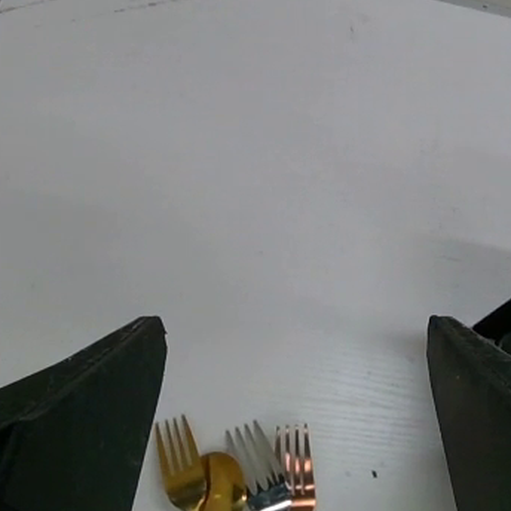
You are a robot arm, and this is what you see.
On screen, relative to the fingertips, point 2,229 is higher.
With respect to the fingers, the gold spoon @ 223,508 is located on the left.
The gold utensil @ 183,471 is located 9.3 in from the end effector's fingertips.
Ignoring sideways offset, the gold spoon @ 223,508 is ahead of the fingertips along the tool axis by 0.9 in.
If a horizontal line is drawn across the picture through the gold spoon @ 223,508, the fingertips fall above it.
